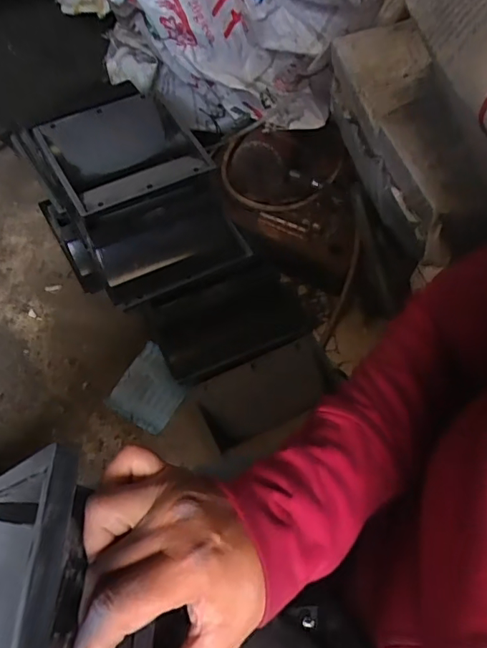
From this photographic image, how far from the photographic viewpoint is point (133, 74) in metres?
1.074

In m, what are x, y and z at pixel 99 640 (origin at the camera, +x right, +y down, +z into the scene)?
(-0.060, 0.133, 0.213)

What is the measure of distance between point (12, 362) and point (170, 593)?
79.8cm

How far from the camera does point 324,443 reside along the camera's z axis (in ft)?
1.012

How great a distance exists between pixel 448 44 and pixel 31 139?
71.9cm

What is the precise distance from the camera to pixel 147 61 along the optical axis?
1095 mm

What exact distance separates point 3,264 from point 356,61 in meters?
0.756

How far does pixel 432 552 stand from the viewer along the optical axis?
24.6cm

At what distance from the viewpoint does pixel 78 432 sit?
32.76 inches

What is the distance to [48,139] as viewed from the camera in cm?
89.9

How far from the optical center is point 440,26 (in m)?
0.542

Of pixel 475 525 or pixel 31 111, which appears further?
pixel 31 111

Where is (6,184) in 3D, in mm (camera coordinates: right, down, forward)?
(-522, -306, 1114)

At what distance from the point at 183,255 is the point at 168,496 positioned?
60.1cm

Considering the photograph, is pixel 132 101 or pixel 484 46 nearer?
pixel 484 46

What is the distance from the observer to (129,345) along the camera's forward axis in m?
0.935

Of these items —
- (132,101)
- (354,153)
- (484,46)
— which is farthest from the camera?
(132,101)

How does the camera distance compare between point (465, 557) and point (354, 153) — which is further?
point (354, 153)

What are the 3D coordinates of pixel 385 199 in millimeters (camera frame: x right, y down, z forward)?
(233, -205, 831)

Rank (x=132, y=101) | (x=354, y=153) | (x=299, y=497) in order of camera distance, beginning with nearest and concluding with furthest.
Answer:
(x=299, y=497)
(x=354, y=153)
(x=132, y=101)

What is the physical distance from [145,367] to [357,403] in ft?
2.043

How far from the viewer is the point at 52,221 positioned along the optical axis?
3.104 ft

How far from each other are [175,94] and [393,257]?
67.2cm
